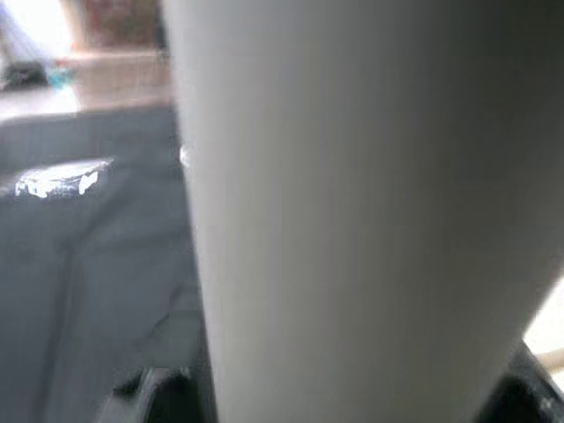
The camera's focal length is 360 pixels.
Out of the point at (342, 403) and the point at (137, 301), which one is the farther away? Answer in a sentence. The farther one is the point at (137, 301).
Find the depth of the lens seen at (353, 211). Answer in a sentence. Its depth is about 42 mm.
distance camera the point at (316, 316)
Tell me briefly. 51 mm or so.
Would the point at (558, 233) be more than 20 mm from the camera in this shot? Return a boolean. true
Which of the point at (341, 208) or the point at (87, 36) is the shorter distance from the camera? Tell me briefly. the point at (341, 208)
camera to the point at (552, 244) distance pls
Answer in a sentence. It's about 46 mm away.
